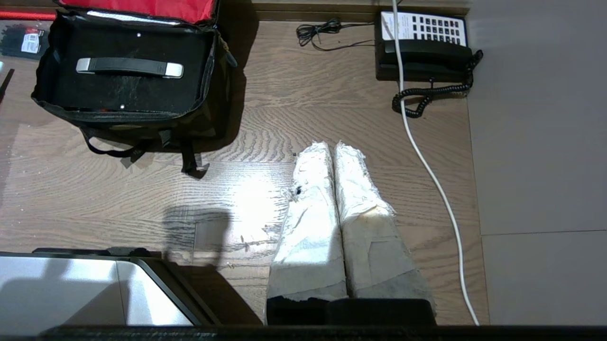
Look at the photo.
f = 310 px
> What distance separates the point at (425,206) from the camera? Give it in cm. Leave out the unit.
65.5
> The point at (59,148) is how far from the camera? Give it in cm. Leave out the unit.
68.6
> Tell me how far into the scene the point at (466,210) sits, measured from the camera. Give it in cm. Leave out the unit.
65.0
> I want to know how far the point at (161,60) is from the camera. Give it in cm. Leave out the unit.
56.9
> From this vantage point, how far off is the point at (500,84)? Give it in cm. Leave out the unit.
58.6
> How far are the point at (509,189) and the point at (500,84) from each other? Give it in cm. Leave out the unit.
20.5
